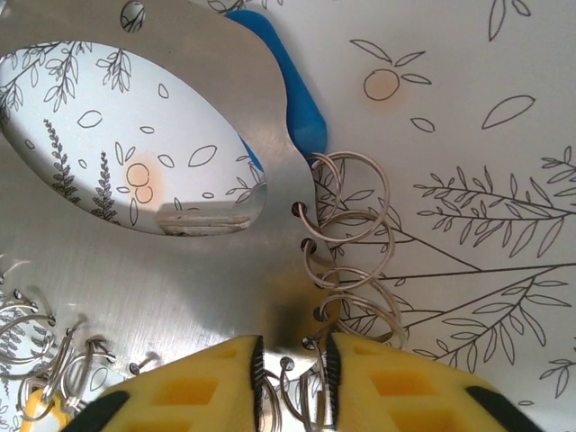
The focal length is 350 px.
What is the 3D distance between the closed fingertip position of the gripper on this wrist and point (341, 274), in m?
0.024

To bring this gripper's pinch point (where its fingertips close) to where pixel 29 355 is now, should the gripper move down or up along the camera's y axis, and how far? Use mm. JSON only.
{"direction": "down", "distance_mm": 20}

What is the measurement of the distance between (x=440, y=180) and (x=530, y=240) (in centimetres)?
2.4

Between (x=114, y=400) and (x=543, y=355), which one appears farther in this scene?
(x=543, y=355)

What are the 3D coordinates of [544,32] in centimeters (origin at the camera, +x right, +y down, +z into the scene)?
(5.6, -4.0, 7.7)

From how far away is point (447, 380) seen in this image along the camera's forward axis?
0.212 feet

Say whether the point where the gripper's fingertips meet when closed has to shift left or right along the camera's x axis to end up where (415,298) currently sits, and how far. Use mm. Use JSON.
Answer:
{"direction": "right", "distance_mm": 31}

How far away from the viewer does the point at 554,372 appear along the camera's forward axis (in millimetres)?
82

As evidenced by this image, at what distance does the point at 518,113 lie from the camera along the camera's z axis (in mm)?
80

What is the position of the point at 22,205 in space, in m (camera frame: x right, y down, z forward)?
(-0.101, -0.004, 0.131)

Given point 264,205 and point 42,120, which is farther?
point 42,120

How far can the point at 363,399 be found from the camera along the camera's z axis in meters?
0.060

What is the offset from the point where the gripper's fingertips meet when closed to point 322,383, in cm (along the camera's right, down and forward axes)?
(0.8, 1.1, 0.4)

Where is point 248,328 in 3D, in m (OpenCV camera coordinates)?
(-0.013, 0.034, 0.105)

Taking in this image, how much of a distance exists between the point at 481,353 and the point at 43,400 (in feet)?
0.511

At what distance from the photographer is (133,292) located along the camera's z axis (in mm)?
118

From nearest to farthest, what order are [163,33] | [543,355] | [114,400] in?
1. [114,400]
2. [543,355]
3. [163,33]

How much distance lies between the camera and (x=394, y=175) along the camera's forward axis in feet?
0.292

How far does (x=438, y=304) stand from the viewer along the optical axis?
0.089m

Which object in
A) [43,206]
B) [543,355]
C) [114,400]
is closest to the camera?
[114,400]

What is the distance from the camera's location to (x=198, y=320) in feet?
0.365

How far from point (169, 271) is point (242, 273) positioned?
26mm

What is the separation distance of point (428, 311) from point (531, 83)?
2.31 inches

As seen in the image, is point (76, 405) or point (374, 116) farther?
point (76, 405)

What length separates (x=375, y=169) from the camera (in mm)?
90

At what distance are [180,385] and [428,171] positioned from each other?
0.074 m
